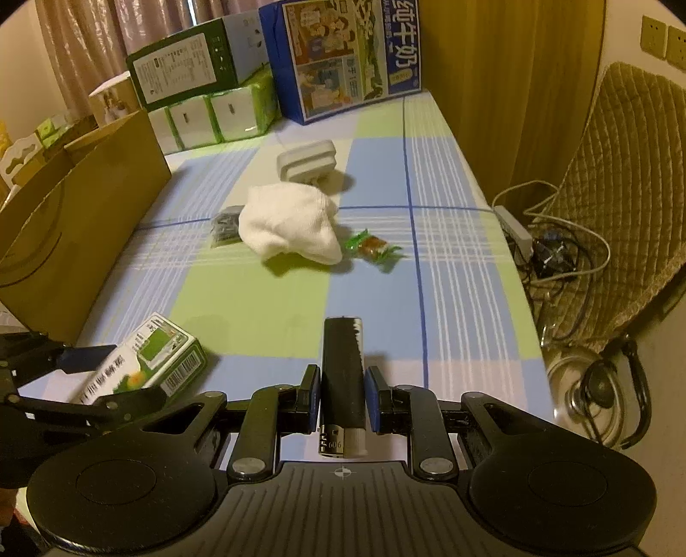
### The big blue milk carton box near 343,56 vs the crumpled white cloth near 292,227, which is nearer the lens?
crumpled white cloth

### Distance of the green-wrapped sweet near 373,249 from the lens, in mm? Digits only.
273

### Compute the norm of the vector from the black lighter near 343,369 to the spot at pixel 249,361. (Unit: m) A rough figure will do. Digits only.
0.11

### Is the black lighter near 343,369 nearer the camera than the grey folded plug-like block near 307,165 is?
yes

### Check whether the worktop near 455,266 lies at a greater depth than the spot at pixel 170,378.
yes

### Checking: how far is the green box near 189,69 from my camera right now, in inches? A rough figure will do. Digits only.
15

